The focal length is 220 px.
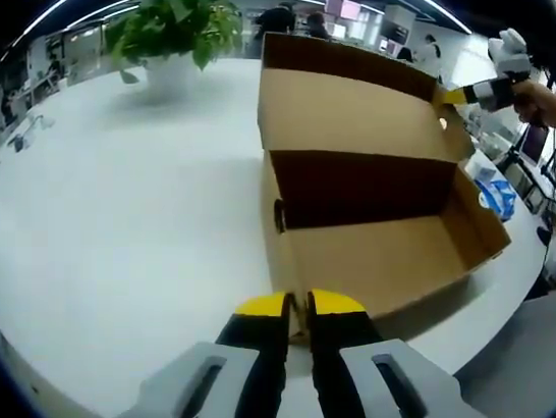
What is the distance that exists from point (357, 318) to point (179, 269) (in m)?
0.177

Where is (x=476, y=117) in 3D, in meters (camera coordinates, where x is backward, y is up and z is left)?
(-2.668, 1.816, -4.000)

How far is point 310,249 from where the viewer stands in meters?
0.221

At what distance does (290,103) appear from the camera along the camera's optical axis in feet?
0.706

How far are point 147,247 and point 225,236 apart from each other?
0.093 meters

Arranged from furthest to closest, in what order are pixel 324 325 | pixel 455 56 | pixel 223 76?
pixel 455 56 → pixel 223 76 → pixel 324 325

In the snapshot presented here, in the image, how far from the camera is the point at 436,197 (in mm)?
251

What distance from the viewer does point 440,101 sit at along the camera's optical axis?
0.246 m

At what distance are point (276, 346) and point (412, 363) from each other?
4.9 centimetres

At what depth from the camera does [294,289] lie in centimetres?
11.1

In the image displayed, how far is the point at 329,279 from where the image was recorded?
0.197 metres

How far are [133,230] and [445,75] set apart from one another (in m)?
5.508

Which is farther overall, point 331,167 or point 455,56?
point 455,56

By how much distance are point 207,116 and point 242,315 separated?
41.6 centimetres

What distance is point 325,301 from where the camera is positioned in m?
0.096

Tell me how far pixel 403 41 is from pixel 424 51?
41.9 centimetres

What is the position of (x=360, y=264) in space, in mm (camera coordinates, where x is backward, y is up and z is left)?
(-210, -60, -86)

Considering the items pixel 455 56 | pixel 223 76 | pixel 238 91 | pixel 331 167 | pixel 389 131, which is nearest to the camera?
pixel 331 167

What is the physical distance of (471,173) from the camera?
36.7cm

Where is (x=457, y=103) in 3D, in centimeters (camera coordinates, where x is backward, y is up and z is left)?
(-20.6, 15.4, -26.3)

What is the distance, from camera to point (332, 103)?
0.734ft

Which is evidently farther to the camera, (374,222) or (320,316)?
(374,222)

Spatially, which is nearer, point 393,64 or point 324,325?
point 324,325
